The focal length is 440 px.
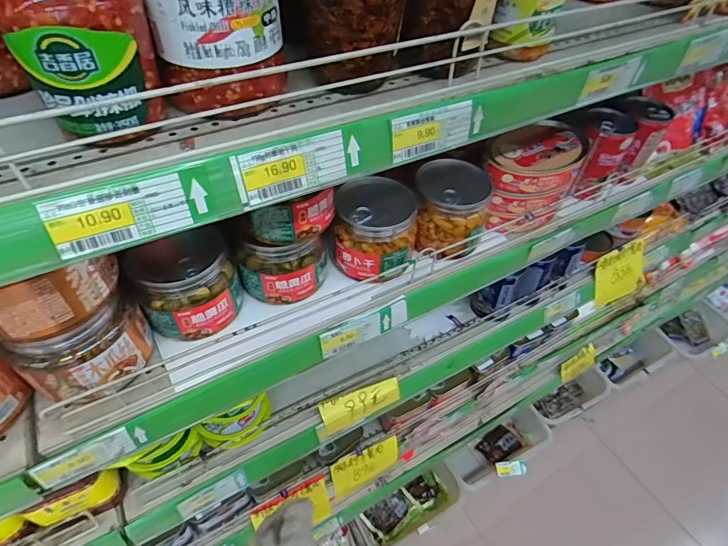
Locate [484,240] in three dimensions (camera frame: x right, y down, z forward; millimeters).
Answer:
(162, -43, 598)

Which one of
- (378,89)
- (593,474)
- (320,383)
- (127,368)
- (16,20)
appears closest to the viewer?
(16,20)

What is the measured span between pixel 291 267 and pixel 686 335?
1.794 metres

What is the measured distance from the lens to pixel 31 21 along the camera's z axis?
0.757 feet

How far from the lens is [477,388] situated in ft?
3.083

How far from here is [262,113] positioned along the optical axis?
0.332 metres

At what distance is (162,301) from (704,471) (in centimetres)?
211.5

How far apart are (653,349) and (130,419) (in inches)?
69.27

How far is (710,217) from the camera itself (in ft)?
3.440

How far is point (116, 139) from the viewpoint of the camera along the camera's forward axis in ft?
0.950

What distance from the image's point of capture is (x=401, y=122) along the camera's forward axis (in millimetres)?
343

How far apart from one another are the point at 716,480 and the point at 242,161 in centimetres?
218.2

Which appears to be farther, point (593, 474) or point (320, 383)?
point (593, 474)

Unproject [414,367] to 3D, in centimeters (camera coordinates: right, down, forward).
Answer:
(8.2, 15.4, 72.4)

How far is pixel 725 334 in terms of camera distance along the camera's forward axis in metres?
1.691

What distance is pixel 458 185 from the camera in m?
0.544

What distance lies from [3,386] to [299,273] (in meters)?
0.283

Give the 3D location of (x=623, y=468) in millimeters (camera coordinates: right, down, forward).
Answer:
(876, 660, 1501)

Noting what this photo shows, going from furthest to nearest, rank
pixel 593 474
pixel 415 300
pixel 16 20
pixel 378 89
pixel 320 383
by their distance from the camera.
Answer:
pixel 593 474, pixel 320 383, pixel 415 300, pixel 378 89, pixel 16 20

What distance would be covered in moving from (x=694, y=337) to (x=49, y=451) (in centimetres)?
202.4

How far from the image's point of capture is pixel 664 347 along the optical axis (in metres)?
1.627

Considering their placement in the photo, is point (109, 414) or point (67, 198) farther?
point (109, 414)

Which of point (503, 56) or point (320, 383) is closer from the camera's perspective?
point (503, 56)
